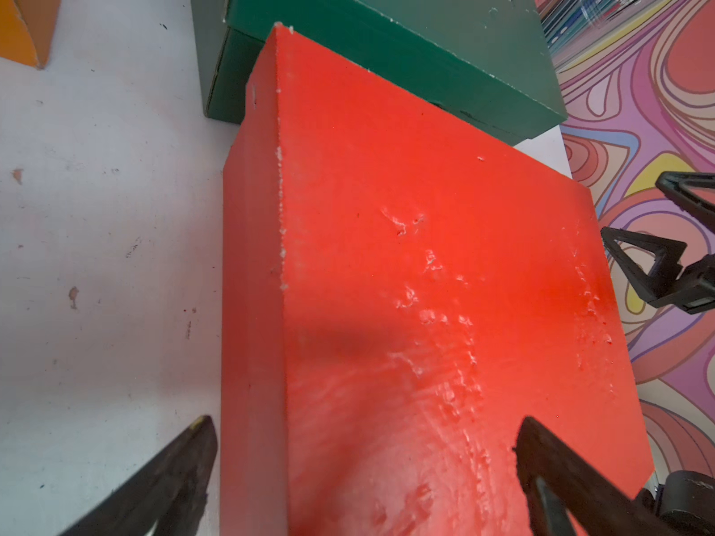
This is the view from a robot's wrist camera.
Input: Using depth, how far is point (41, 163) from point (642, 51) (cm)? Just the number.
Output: 92.7
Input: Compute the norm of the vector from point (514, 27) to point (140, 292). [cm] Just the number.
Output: 36.3
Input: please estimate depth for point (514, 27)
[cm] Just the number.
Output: 27.4
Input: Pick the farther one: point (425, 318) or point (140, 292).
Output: point (140, 292)
